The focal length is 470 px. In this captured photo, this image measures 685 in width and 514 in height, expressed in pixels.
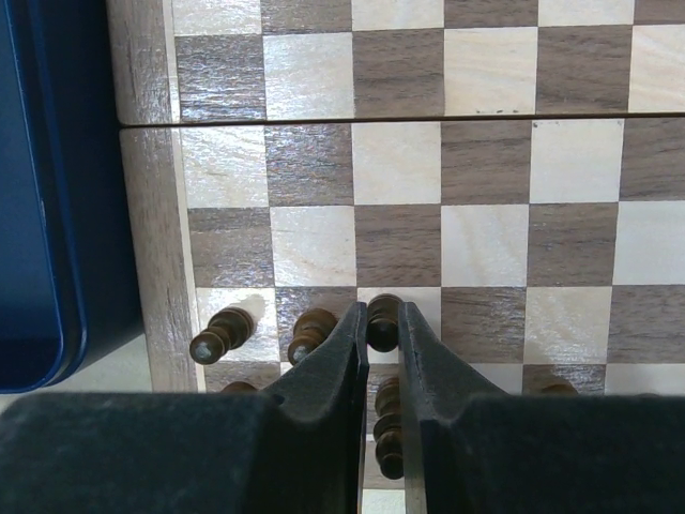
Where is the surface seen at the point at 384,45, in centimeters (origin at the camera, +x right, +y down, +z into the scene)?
(1.4, -7.1, 15.5)

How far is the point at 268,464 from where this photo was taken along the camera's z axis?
0.04 meters

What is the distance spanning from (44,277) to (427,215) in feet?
0.56

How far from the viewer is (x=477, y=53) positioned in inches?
5.93

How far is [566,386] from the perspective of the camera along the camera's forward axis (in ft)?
0.54

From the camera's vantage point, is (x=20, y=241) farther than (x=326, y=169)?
Yes

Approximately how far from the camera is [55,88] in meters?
0.15

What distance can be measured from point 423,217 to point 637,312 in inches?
3.33

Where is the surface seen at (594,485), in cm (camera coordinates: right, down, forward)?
(1.6, 1.5, 2.8)

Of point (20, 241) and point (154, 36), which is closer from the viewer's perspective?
point (154, 36)

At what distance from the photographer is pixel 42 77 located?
0.480 ft

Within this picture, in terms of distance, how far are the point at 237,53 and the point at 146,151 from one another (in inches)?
1.89

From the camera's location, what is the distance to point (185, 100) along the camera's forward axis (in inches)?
6.64

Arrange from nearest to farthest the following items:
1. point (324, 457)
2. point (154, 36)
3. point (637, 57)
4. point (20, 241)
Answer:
point (324, 457)
point (637, 57)
point (154, 36)
point (20, 241)

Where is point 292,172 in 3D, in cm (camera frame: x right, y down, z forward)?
(-1.7, -3.0, 16.7)

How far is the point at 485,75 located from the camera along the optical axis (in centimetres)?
15.1

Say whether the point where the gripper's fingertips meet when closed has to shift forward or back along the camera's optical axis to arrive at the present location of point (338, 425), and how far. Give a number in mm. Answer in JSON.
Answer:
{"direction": "back", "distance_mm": 84}

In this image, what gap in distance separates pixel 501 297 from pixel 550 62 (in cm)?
8.1

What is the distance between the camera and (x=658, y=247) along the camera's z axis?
0.15 metres

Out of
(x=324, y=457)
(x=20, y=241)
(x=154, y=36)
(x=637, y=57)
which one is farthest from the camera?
(x=20, y=241)

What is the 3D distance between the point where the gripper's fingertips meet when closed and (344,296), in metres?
0.03

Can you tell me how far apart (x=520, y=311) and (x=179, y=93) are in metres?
0.14

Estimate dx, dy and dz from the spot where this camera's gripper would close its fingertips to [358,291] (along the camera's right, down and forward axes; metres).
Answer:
(-0.007, -0.005, 0.022)

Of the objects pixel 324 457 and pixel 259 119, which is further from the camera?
pixel 259 119

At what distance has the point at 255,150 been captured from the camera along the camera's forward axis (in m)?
0.17

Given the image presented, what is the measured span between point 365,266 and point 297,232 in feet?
0.09

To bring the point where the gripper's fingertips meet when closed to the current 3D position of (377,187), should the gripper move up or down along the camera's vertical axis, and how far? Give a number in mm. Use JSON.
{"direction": "up", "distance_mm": 42}
